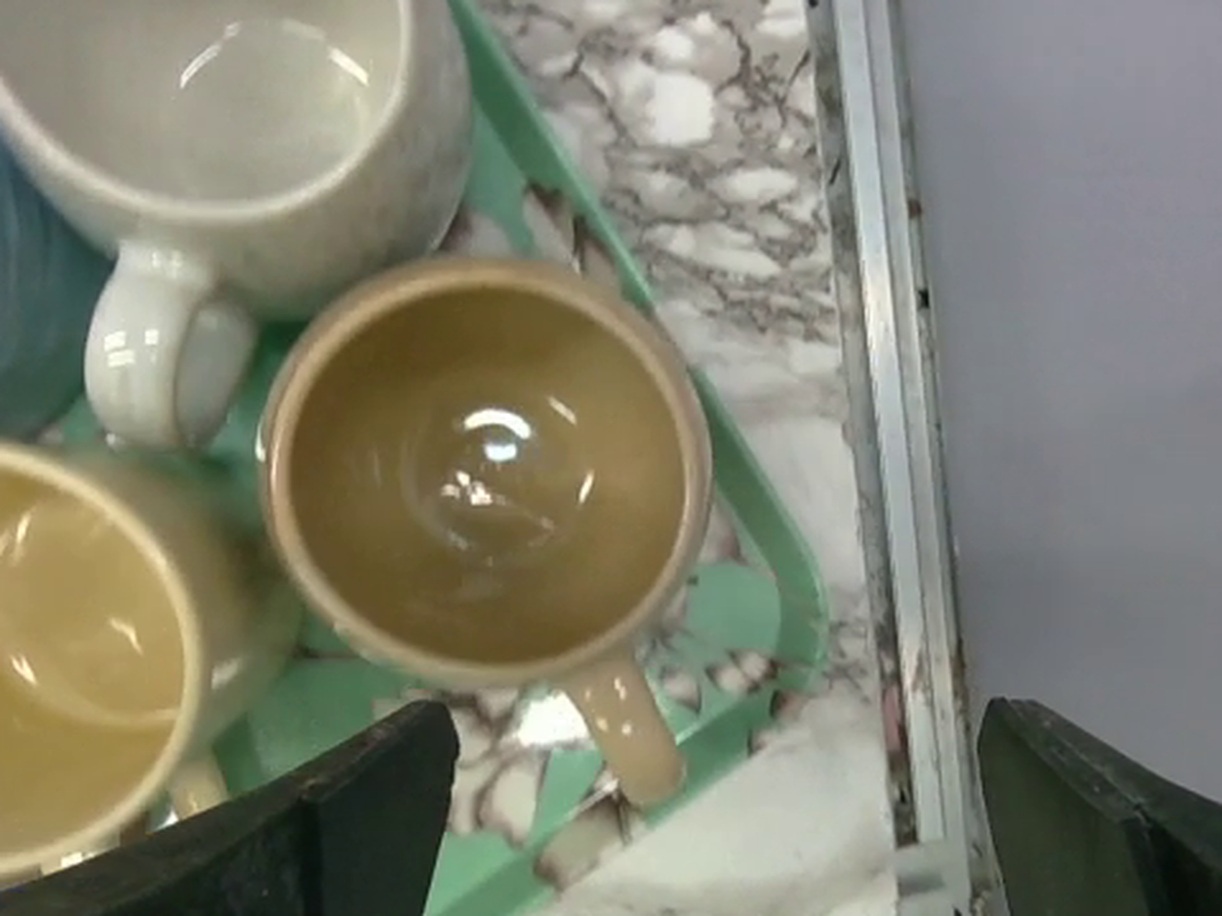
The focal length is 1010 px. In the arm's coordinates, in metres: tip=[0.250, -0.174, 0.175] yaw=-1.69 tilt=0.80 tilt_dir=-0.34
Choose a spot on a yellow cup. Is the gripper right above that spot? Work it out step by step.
Yellow cup: pixel (57, 649)
Going straight down, the gripper lands at: (652, 641)
Offset right in the picture ~ -0.135 m
Offset up in the picture ~ -0.003 m
Picture right, in the arm's axes = (cos(yaw), sin(yaw)) = (cos(-1.69), sin(-1.69)) = (-0.119, -0.993)
Picture up, in the arm's axes = (-sin(yaw), cos(yaw)) = (0.993, -0.119)
Move = offset right * picture right + offset up * picture up = -0.135 * (-0.119, -0.993) + (-0.003) * (0.993, -0.119) = (0.013, 0.134) m
Target = tip + move = (0.250, -0.174) + (0.013, 0.134) = (0.263, -0.040) m
Length of the move = sqrt(0.013**2 + 0.134**2) = 0.135 m
Lined up (within 0.02 m)? 0.135 >= 0.02, so no
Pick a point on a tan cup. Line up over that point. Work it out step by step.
Tan cup: pixel (485, 473)
Going straight down, the gripper lands at: (652, 641)
Offset right in the picture ~ -0.036 m
Offset up in the picture ~ 0.037 m
Picture right, in the arm's axes = (cos(yaw), sin(yaw)) = (cos(-1.69), sin(-1.69)) = (-0.119, -0.993)
Picture up, in the arm's axes = (-sin(yaw), cos(yaw)) = (0.993, -0.119)
Move = offset right * picture right + offset up * picture up = -0.036 * (-0.119, -0.993) + 0.037 * (0.993, -0.119) = (0.041, 0.031) m
Target = tip + move = (0.250, -0.174) + (0.041, 0.031) = (0.291, -0.143) m
Length of the move = sqrt(0.041**2 + 0.031**2) = 0.051 m
Lined up already (within 0.02 m)? 0.051 >= 0.02, so no
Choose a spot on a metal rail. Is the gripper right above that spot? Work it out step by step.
Metal rail: pixel (899, 486)
Going straight down, the gripper lands at: (652, 641)
Offset right in the picture ~ 0.100 m
Offset up in the picture ~ 0.032 m
Picture right, in the arm's axes = (cos(yaw), sin(yaw)) = (cos(-1.69), sin(-1.69)) = (-0.119, -0.993)
Picture up, in the arm's axes = (-sin(yaw), cos(yaw)) = (0.993, -0.119)
Move = offset right * picture right + offset up * picture up = 0.100 * (-0.119, -0.993) + 0.032 * (0.993, -0.119) = (0.020, -0.103) m
Target = tip + move = (0.250, -0.174) + (0.020, -0.103) = (0.270, -0.277) m
Length of the move = sqrt(0.020**2 + (-0.103)**2) = 0.105 m
Lined up (within 0.02 m)? 0.105 >= 0.02, so no
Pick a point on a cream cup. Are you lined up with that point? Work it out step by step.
Cream cup: pixel (213, 103)
Going straight down, the gripper lands at: (652, 641)
Offset right in the picture ~ -0.091 m
Offset up in the picture ~ 0.118 m
Picture right, in the arm's axes = (cos(yaw), sin(yaw)) = (cos(-1.69), sin(-1.69)) = (-0.119, -0.993)
Picture up, in the arm's axes = (-sin(yaw), cos(yaw)) = (0.993, -0.119)
Move = offset right * picture right + offset up * picture up = -0.091 * (-0.119, -0.993) + 0.118 * (0.993, -0.119) = (0.128, 0.076) m
Target = tip + move = (0.250, -0.174) + (0.128, 0.076) = (0.378, -0.098) m
Length of the move = sqrt(0.128**2 + 0.076**2) = 0.149 m
Lined up (within 0.02 m)? 0.149 >= 0.02, so no
